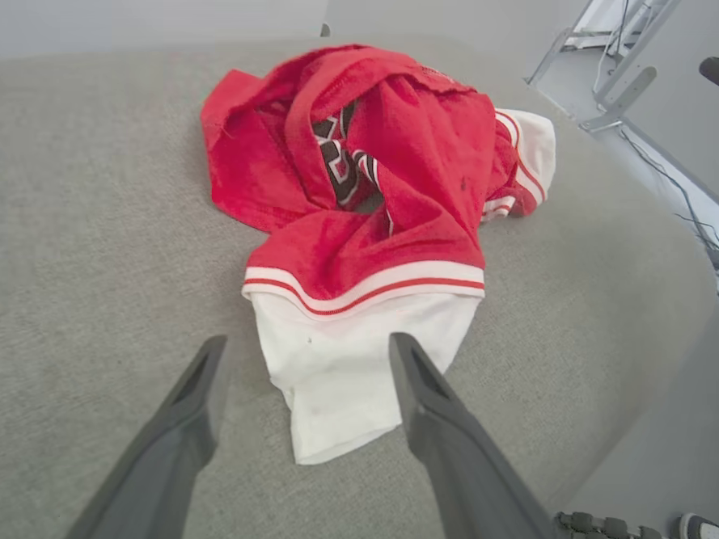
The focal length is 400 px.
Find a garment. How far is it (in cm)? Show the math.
Location: (356, 126)
Edges: (345, 46), (447, 367)
Span in the image = √((447 − 345)² + (367 − 46)²) = 337 px
Actual span ≈ 20.1 cm
Distance = focal length × actual span / span in the image = 400 × 20.1 / 337 = 23.9 cm
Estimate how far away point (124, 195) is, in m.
0.243
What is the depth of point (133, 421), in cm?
18.3
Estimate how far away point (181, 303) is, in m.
0.216
